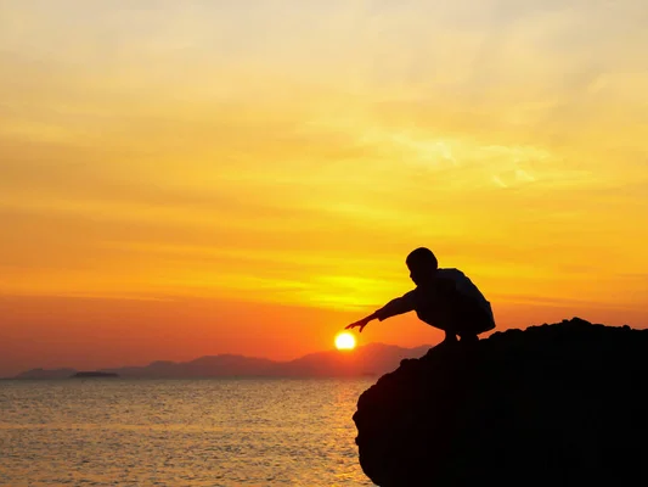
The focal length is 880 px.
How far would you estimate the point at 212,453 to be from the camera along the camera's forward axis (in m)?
70.9

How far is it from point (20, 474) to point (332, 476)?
21231 mm

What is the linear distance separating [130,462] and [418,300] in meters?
56.8

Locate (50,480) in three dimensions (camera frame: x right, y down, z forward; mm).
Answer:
(-17442, 15086, 56074)

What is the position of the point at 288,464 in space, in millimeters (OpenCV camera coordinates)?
(-2539, 15922, 63407)

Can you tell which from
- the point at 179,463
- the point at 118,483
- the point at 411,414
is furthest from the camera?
the point at 179,463

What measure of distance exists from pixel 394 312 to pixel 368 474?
229 cm

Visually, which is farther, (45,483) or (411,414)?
(45,483)

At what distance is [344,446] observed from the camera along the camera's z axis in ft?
254

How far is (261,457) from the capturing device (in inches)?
2697

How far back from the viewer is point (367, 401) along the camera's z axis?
12609 mm

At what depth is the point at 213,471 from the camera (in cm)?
5854

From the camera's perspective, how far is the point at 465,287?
12256 millimetres

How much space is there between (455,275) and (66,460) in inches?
2376

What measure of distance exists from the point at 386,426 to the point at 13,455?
65299 millimetres

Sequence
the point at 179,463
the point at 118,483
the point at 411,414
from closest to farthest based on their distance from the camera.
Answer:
the point at 411,414, the point at 118,483, the point at 179,463

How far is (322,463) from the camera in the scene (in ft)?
209

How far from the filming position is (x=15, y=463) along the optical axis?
213 feet

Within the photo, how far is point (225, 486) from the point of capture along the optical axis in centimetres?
5216

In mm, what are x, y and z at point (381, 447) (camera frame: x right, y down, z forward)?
(787, 2805, 12101)

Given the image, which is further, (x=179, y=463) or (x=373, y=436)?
(x=179, y=463)

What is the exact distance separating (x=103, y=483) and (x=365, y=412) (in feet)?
149

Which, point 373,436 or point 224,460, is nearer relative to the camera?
point 373,436
